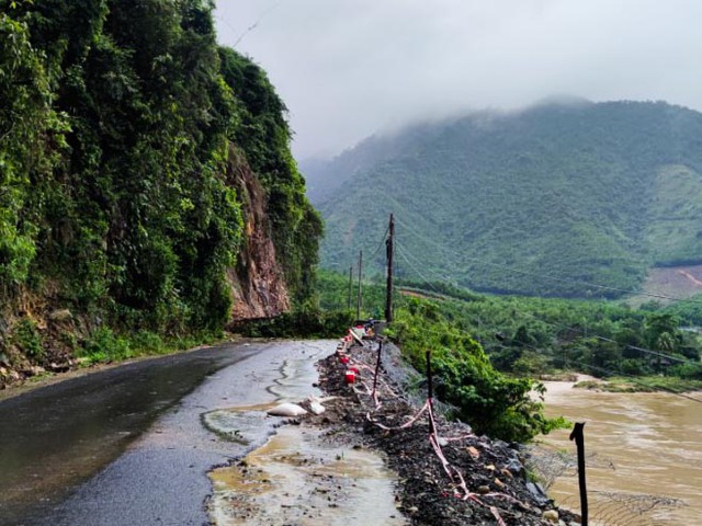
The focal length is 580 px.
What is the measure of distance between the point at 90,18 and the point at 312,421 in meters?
13.3

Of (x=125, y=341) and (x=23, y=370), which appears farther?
(x=125, y=341)

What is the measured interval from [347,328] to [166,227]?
1678 centimetres

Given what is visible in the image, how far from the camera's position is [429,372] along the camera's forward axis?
27.9ft

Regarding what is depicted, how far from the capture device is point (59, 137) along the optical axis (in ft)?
49.7

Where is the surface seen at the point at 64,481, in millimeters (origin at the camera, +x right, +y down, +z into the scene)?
(-2930, 2235, 5969)

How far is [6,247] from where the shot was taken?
12.2 meters

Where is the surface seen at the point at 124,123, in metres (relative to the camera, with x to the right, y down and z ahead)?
(-7.47, -4.61, 19.27)

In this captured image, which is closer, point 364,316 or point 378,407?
point 378,407

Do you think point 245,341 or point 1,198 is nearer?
point 1,198

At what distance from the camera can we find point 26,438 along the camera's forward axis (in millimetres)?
7656

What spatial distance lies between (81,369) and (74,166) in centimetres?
654

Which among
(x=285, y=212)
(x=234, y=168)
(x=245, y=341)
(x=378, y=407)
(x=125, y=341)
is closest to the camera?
(x=378, y=407)

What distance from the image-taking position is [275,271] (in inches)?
1716

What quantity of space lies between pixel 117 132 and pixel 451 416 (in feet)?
45.7

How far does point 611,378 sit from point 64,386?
212 feet

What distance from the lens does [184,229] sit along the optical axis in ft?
77.5

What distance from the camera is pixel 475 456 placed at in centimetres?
747

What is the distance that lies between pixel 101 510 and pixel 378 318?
31.5m

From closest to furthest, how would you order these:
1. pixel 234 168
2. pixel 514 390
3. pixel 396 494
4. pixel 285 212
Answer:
pixel 396 494 → pixel 514 390 → pixel 234 168 → pixel 285 212

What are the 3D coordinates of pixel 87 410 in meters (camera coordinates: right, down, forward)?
(-4.35, 2.43, 9.62)

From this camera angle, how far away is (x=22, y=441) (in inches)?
297

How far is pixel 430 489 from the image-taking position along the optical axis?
6254 mm
